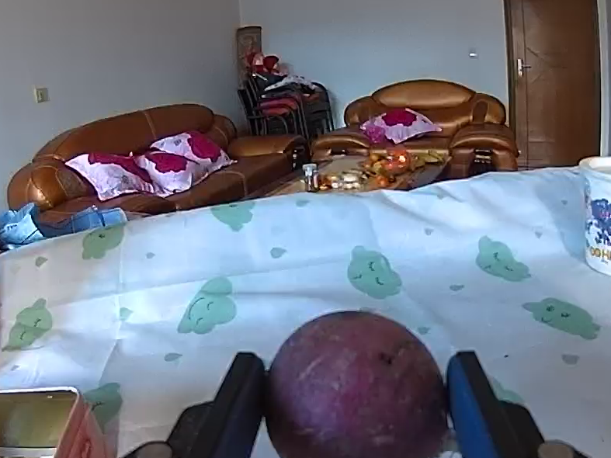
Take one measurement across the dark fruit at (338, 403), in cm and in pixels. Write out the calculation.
Real size ≈ 4.2 cm
Endpoints: (265, 403), (446, 403)
Size in pixels = 446 − 265 = 181 px
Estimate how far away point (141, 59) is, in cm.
315.1
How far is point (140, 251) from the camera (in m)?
0.406
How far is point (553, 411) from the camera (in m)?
0.234
